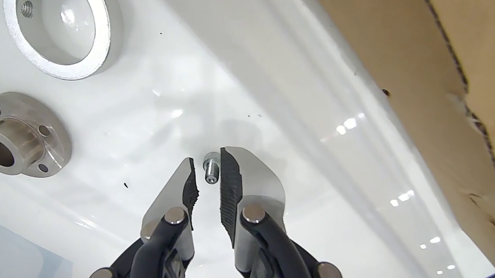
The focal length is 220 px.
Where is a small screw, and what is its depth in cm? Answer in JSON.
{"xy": [210, 173], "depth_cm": 13.0}
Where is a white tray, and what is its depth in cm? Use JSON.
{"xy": [355, 167], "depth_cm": 13.6}
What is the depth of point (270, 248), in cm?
7.4
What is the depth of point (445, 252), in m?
0.183
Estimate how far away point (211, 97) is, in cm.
11.7
